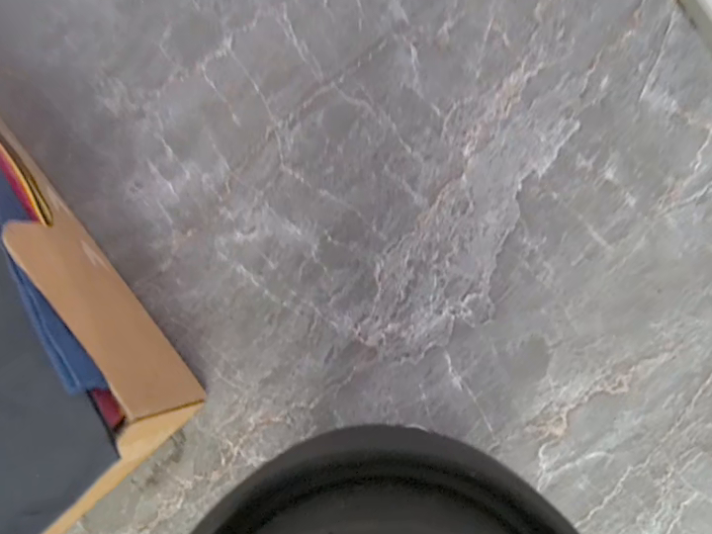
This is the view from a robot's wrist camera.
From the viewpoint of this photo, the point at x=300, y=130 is 9.1 in away.
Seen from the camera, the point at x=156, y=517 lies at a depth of 8.9 in.
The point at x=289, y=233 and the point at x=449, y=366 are 2.7 in apart.
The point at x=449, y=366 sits 8.7 in from the camera.
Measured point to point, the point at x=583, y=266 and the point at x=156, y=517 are 6.5 in apart.
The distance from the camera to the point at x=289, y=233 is 9.0 in.
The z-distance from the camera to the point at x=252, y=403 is 8.9 in.
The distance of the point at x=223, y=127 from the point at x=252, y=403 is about 3.5 in.
